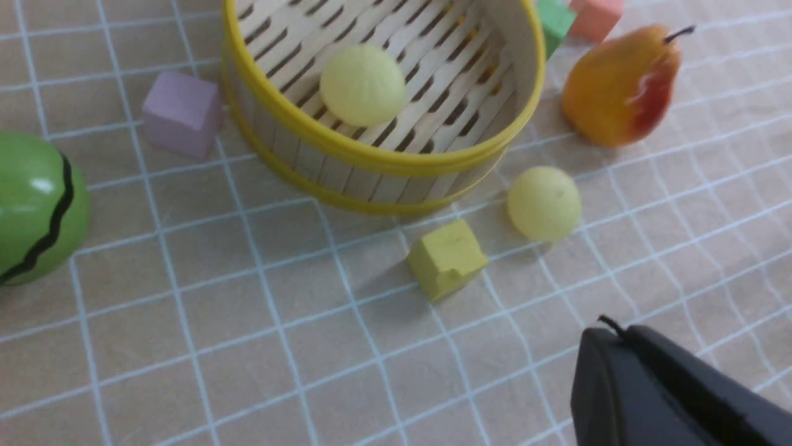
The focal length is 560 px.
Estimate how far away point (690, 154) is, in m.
0.529
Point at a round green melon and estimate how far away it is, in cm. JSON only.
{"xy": [37, 204], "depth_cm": 25.7}
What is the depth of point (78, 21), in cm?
37.7
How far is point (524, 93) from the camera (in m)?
0.400
